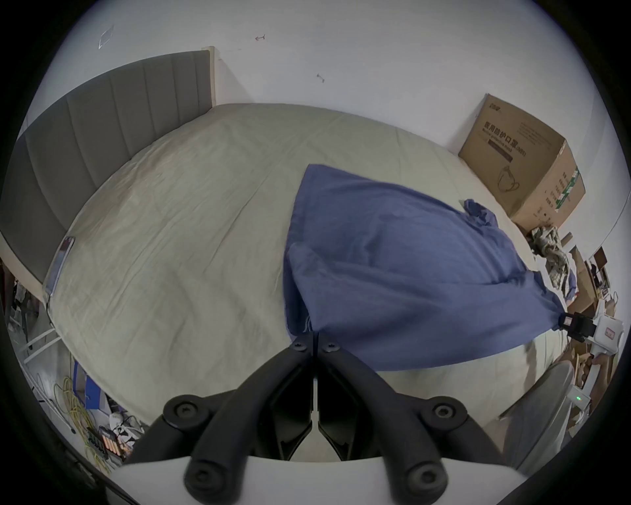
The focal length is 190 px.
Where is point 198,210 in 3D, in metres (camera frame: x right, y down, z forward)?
(-0.191, -0.069, 0.260)

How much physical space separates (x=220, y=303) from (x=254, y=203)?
0.170 meters

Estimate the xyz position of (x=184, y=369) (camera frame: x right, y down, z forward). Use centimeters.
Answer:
(-13.6, 12.1, 13.7)

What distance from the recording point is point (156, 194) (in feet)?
0.893

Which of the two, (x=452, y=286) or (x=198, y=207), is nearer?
(x=452, y=286)

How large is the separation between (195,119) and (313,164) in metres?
0.726

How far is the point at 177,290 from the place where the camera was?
0.184m

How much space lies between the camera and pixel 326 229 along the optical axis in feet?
0.869

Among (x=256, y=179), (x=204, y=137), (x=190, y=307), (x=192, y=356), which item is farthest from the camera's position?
(x=204, y=137)

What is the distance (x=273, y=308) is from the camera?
19.5cm

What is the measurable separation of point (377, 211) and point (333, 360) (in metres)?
0.280

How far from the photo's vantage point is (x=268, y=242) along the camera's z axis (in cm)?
24.5

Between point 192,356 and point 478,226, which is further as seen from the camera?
point 478,226

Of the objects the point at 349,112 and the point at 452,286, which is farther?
the point at 349,112

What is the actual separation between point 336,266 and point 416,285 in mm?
111

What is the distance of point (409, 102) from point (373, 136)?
0.480 metres

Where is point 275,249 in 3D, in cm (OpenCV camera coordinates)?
(-5.3, -0.4, 24.0)

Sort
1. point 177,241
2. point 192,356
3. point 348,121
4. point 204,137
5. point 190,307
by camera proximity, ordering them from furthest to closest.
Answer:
1. point 348,121
2. point 204,137
3. point 177,241
4. point 190,307
5. point 192,356

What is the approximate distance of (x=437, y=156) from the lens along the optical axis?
64.5 cm

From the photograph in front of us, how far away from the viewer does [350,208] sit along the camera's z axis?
0.301 metres

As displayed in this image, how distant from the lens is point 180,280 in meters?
0.192

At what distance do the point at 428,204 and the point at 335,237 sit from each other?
0.260 m

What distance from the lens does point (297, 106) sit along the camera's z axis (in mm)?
761
